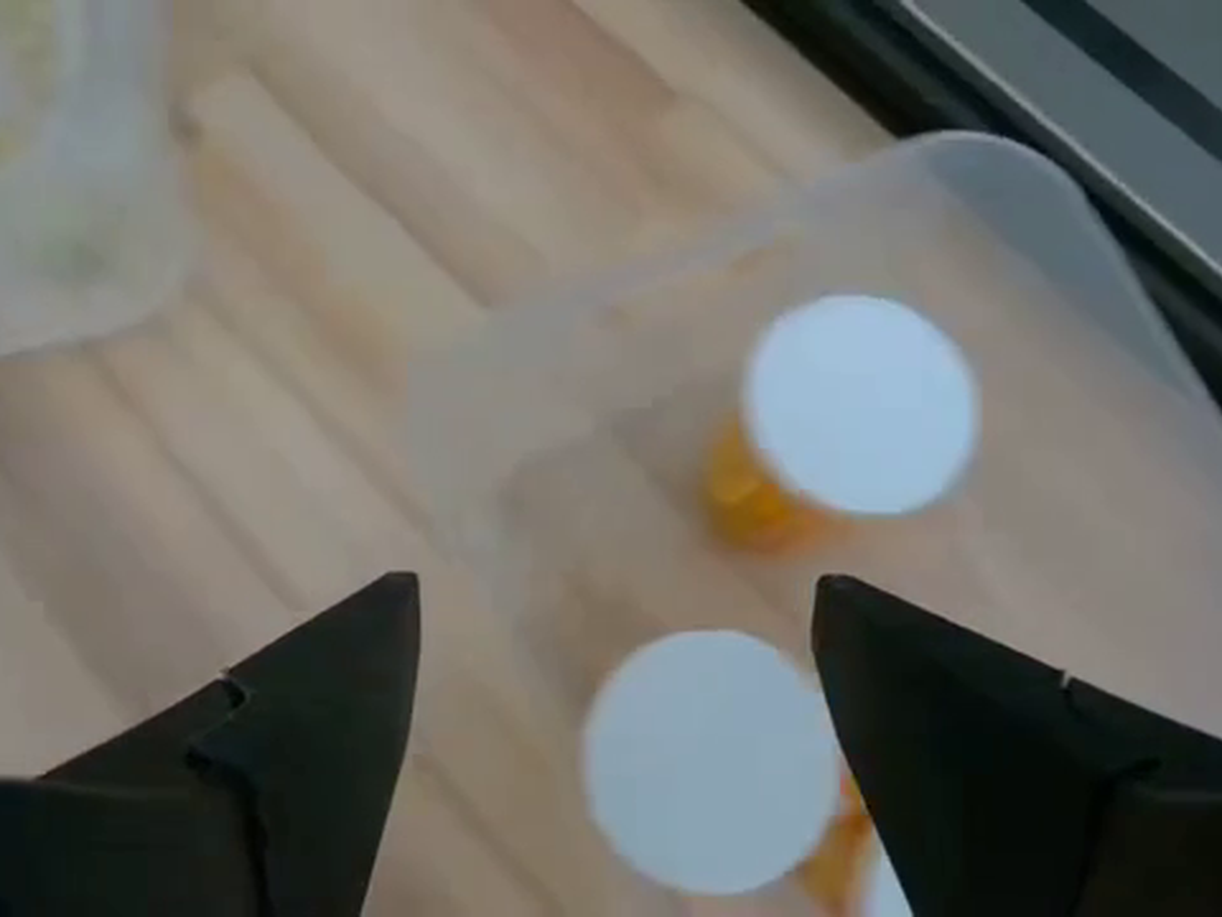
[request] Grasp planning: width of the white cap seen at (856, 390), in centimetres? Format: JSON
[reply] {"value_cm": 4.5}
